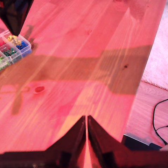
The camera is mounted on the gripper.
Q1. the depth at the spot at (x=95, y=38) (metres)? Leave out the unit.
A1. 0.342

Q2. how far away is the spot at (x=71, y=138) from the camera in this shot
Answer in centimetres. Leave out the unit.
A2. 9.2

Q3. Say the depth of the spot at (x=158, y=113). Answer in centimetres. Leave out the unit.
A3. 107.2

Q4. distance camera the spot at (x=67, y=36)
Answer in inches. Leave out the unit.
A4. 13.4

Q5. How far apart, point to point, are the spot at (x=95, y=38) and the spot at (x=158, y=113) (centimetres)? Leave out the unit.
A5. 91.8

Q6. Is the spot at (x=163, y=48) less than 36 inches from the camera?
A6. No

